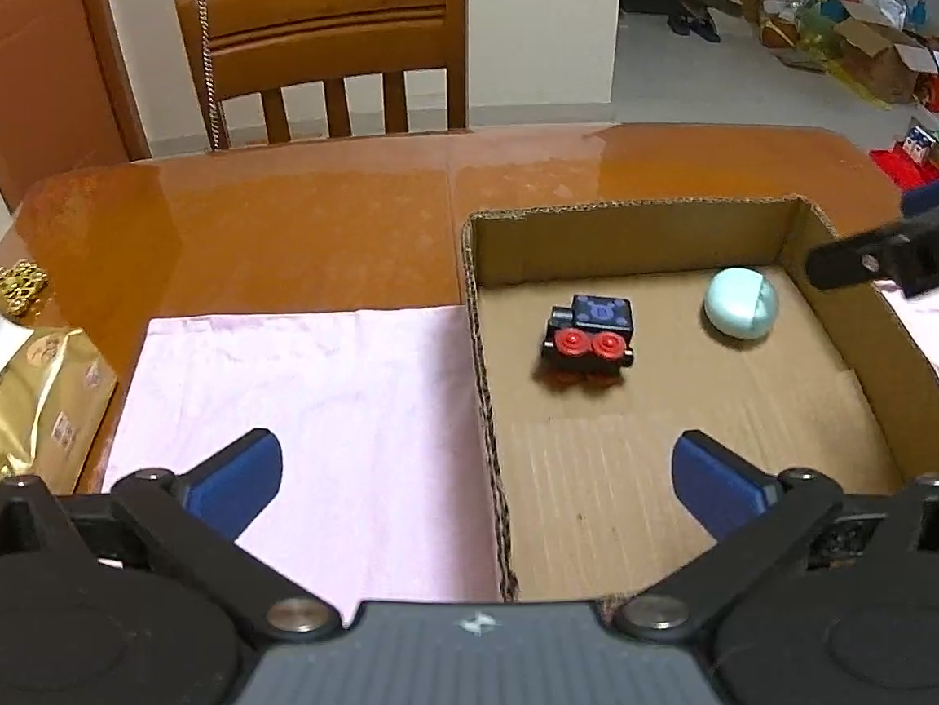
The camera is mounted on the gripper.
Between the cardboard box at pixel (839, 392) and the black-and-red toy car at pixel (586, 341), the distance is 175 mm.
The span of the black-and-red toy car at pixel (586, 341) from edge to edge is 49 mm.
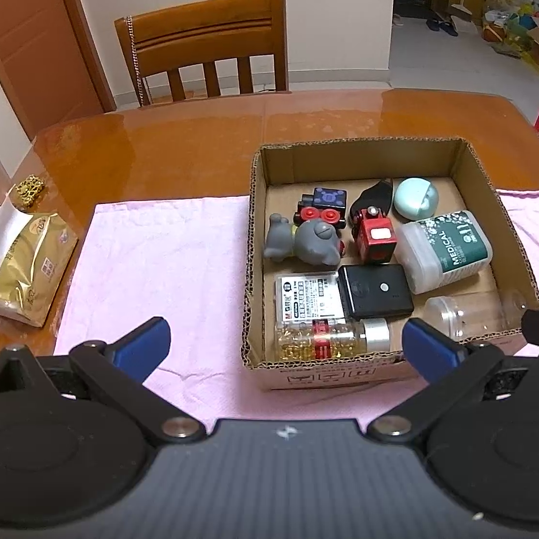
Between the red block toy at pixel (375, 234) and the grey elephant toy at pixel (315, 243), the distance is 54 mm.
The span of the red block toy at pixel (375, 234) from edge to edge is 37 mm.
